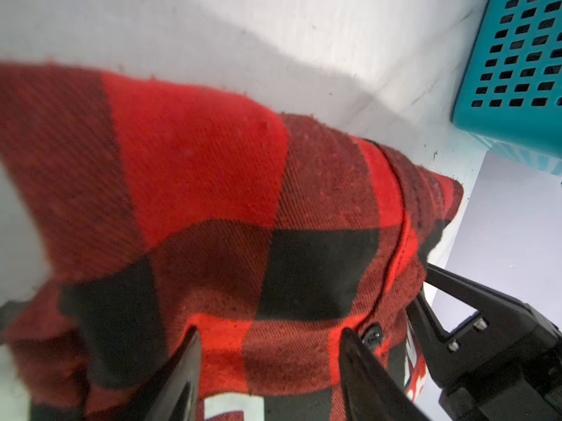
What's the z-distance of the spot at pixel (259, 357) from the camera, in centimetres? approx. 10.5 cm
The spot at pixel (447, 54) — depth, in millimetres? approx. 195 mm
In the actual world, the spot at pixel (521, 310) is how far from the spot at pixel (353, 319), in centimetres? approx. 11.4 cm
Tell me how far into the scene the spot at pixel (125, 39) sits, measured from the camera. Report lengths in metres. approx. 0.059 m
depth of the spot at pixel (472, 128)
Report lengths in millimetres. approx. 230 mm
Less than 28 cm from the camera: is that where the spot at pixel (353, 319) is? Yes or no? yes
